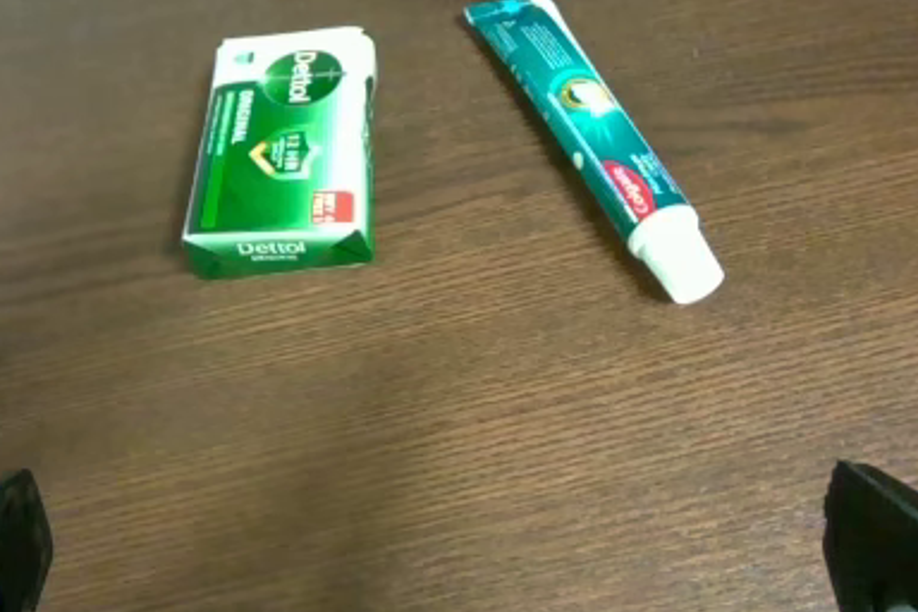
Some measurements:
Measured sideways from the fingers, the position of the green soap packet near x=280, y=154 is 1.7 in to the left.
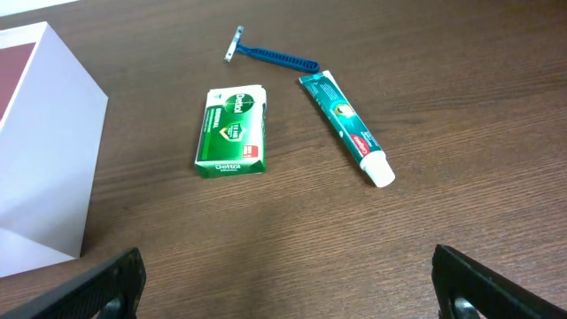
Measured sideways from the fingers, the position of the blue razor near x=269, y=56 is 0.6 in to the left.
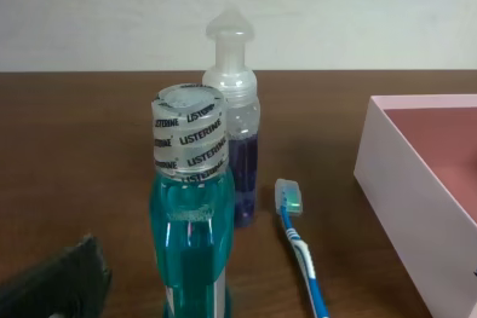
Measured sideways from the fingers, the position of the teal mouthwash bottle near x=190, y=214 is 1.7 in to the left.
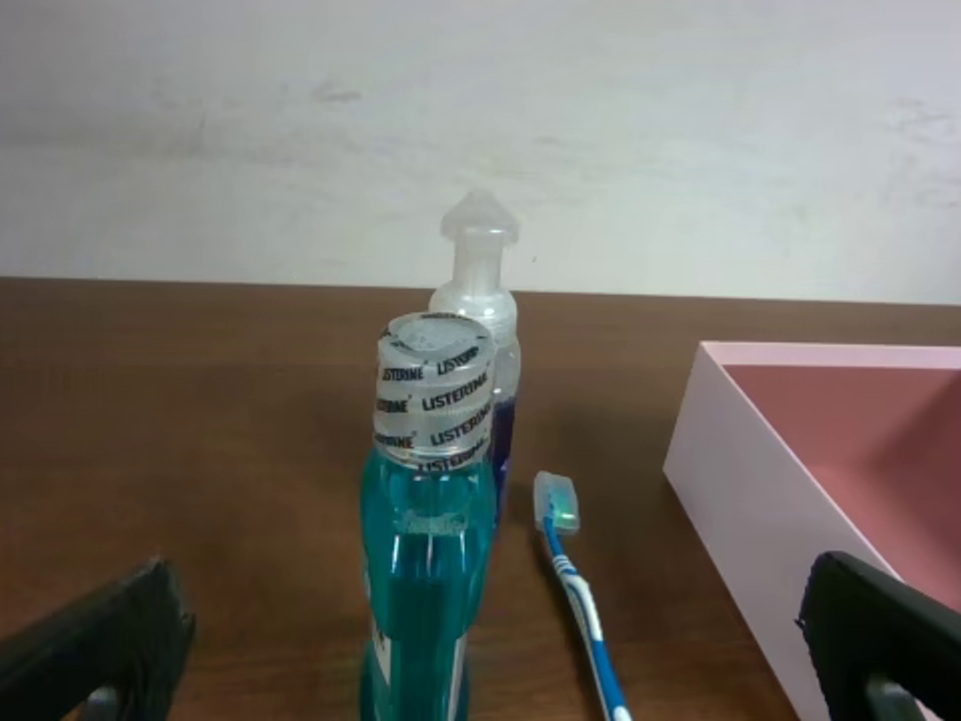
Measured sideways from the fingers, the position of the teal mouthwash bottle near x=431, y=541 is 0.7 in to the left.
